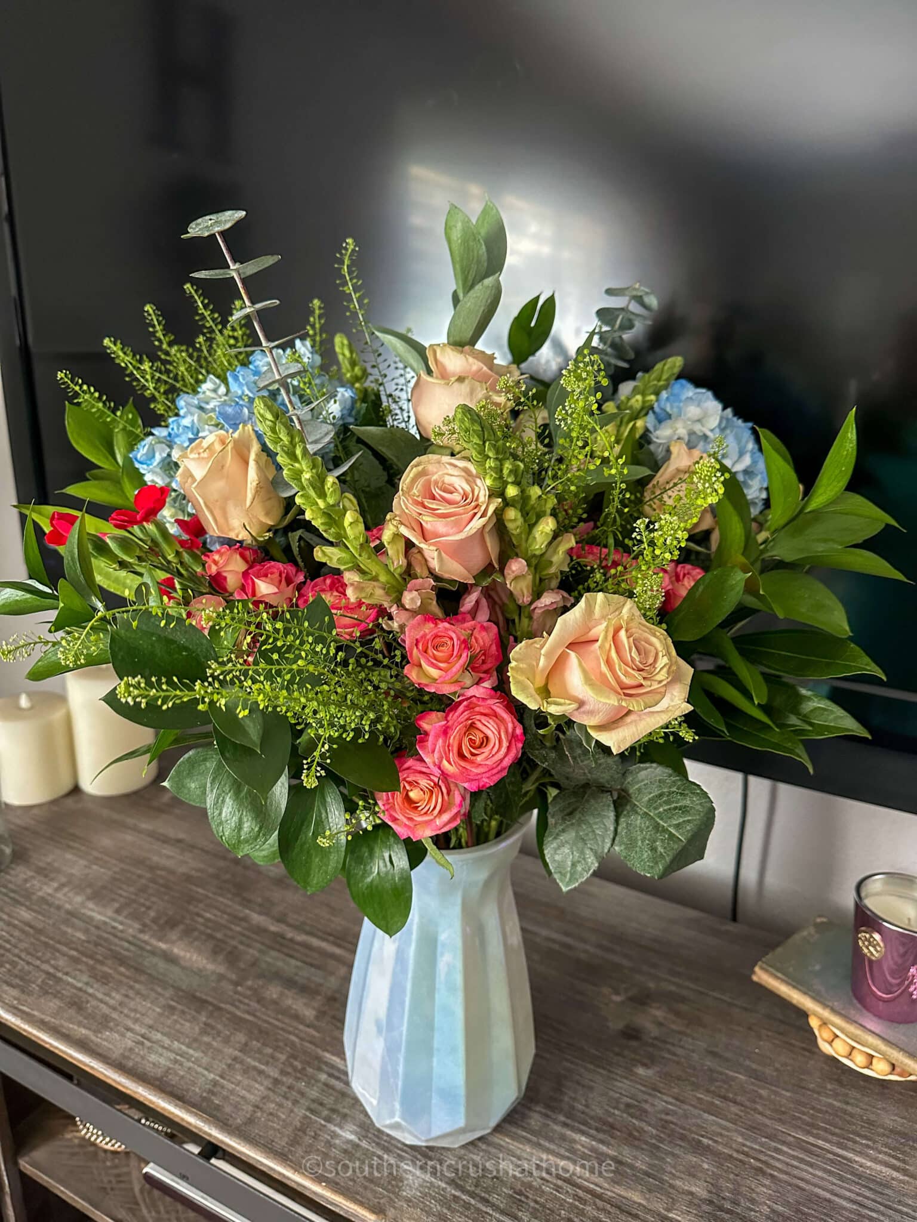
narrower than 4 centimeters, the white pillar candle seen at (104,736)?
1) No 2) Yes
1

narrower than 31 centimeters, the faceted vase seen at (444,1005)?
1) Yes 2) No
1

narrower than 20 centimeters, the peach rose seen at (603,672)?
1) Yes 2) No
1

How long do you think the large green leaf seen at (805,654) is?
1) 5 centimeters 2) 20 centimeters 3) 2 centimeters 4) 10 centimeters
4

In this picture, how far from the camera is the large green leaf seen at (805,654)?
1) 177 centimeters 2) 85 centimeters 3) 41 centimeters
2

